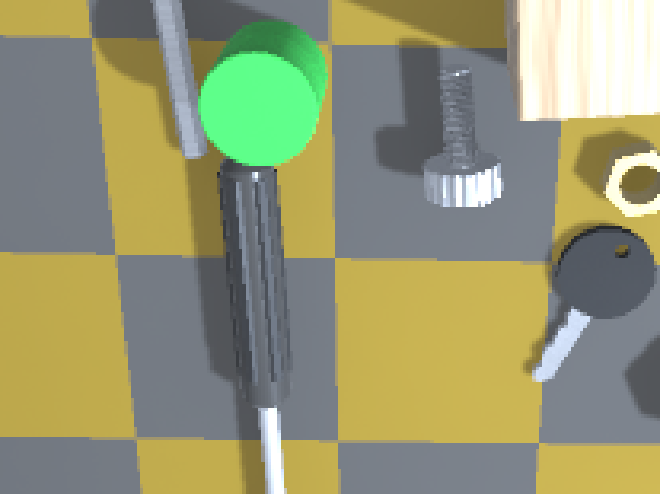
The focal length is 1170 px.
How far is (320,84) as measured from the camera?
275 millimetres

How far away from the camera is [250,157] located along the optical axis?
271mm

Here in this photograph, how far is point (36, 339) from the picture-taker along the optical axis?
0.33 meters

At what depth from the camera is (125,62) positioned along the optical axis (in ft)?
0.97

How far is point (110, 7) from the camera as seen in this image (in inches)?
11.43

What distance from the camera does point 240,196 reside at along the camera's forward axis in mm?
292

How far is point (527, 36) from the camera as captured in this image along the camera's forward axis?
0.24 m

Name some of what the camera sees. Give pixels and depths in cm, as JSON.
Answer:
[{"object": "nut", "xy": [648, 196], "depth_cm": 29.3}, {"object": "bolt", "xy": [460, 157], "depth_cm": 28.5}, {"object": "key", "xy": [597, 285], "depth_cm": 30.6}, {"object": "cylinder", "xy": [263, 94], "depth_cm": 26.4}, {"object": "screwdriver", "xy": [259, 320], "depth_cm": 30.6}]
